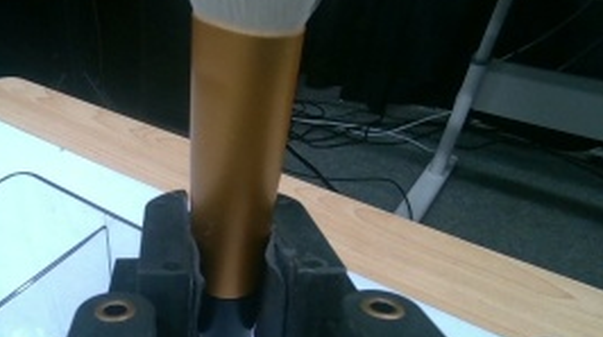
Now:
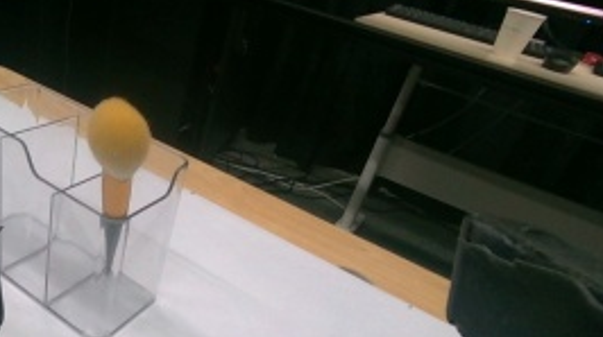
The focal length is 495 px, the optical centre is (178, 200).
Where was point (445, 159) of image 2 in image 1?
[559, 79]
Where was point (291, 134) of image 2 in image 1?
[358, 73]
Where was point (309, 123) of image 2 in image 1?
[378, 57]
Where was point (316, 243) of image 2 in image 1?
[488, 294]
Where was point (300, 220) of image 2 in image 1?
[452, 254]
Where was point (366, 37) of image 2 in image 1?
out of view
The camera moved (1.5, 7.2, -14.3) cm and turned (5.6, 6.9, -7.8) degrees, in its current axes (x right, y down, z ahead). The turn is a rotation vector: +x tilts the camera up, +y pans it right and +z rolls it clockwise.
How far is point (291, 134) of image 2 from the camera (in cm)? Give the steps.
Same point in image 1: (358, 73)
Lens distortion: small
With the camera's turn undone = (358, 73) rotated by (-5.6, -6.9, 7.8) degrees = (302, 147)
Shift in y = 147 - 134 = 13 px
Pixels from centre = 147 - 200 = -53 px
Depth = (focal length * move down - pixels from centre * move ahead) / shift = (495 * 7.2 - (-53) * (-14.3)) / 13 = (3564 - 757.9) / 13 = 2806.1 / 13 = 215.9 cm
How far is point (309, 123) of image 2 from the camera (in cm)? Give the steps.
Same point in image 1: (378, 57)
Lens distortion: small
With the camera's turn undone = (378, 57) rotated by (-5.6, -6.9, 7.8) degrees = (322, 135)
Shift in x = 322 - 309 = 13 px
Pixels from centre = 322 - 178 = 144 px
Depth = (focal length * move right - pixels from centre * move ahead) / shift = (495 * 1.5 - 144 * (-14.3)) / 13 = (742.5 - (-2059.2)) / 13 = 2801.7 / 13 = 215.5 cm
